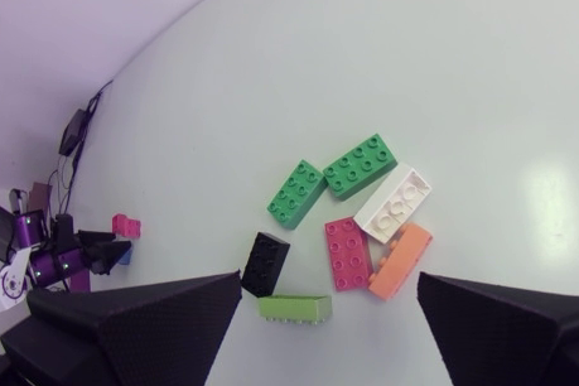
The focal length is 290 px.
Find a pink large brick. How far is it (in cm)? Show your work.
Position in the image: (348, 247)
Edges: (343, 219), (355, 287)
Size in the image = sqrt((355 - 343)^2 + (287 - 219)^2) = 69 px
Real size ≈ 5.9 cm
Depth = focal length * real size / size in the image = 290 * 5.9 / 69 = 24.8 cm
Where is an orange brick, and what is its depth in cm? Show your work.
Position in the image: (396, 265)
Edges: (377, 294), (420, 227)
Size in the image = sqrt((420 - 377)^2 + (294 - 227)^2) = 80 px
Real size ≈ 6.1 cm
Depth = focal length * real size / size in the image = 290 * 6.1 / 80 = 22.1 cm
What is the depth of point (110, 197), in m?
0.507
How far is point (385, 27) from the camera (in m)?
0.292
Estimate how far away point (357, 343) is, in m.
0.245
